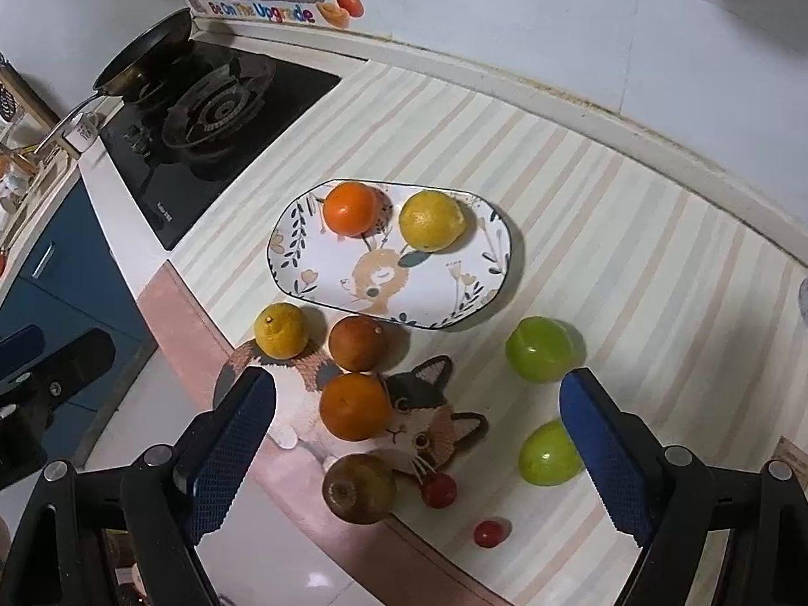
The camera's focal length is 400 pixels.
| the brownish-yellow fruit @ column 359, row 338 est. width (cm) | 5 |
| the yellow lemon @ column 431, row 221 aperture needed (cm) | 6 |
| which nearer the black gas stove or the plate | plate |
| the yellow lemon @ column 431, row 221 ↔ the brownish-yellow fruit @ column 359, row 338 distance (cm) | 13 |
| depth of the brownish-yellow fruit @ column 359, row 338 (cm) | 36 |
